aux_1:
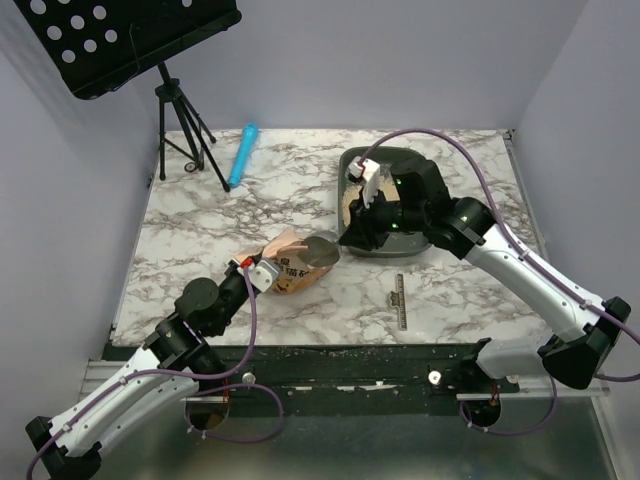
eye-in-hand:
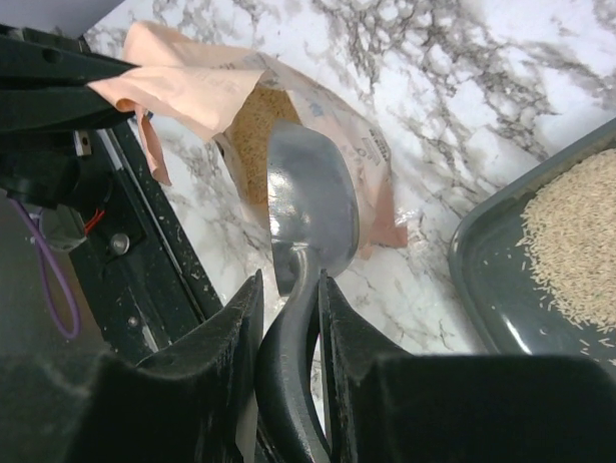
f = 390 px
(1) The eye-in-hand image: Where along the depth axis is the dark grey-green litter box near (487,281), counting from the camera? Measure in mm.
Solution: 394 millimetres.
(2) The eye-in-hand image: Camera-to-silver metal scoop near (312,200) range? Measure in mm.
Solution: 165 millimetres.
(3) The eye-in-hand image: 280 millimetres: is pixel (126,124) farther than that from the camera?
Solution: Yes.
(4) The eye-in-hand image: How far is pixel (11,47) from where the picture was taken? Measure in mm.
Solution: 206 millimetres.
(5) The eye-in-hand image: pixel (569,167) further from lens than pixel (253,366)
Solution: Yes.
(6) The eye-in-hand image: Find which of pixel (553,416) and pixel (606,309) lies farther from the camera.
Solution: Pixel (606,309).
